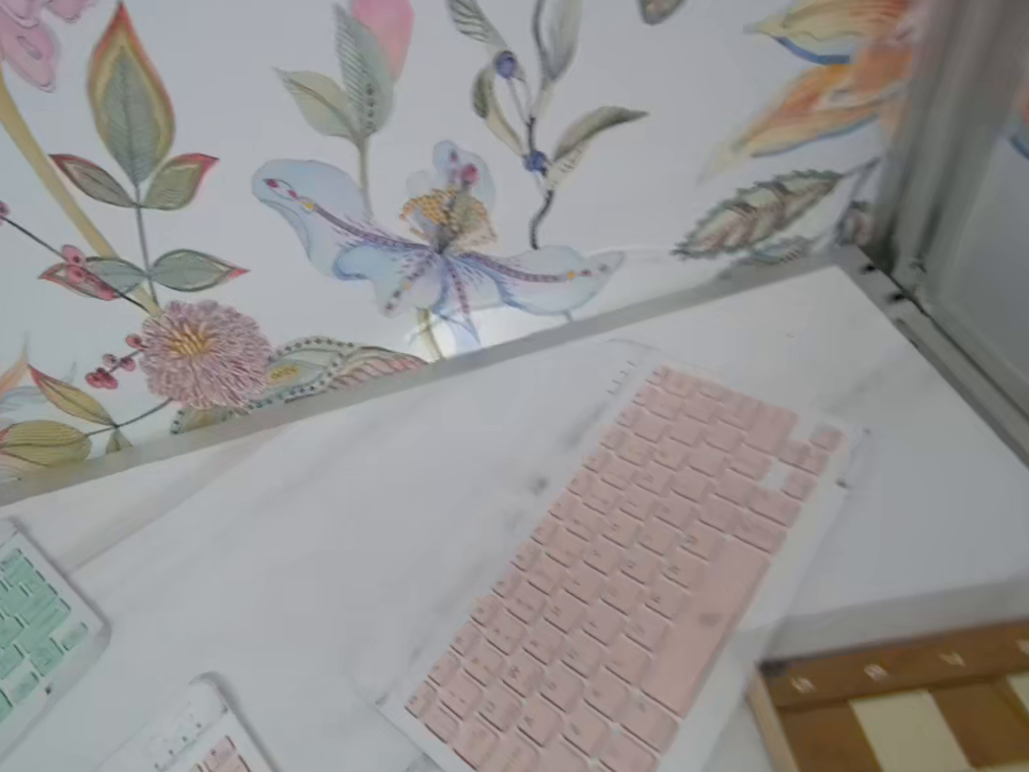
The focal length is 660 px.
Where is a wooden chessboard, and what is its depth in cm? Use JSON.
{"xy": [1006, 755], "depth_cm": 21.7}
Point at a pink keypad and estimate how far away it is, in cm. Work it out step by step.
Pixel: (613, 608)
Opposite edges: (529, 539), (717, 651)
Apparent span = √((717 − 529)² + (651 − 539)²) = 219 px
Physical span ≈ 10.0 cm
Distance = focal length × physical span / apparent span = 660 × 10.0 / 219 = 30.1 cm
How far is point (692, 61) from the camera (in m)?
0.366
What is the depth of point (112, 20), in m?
0.327
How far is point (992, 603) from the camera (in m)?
0.275
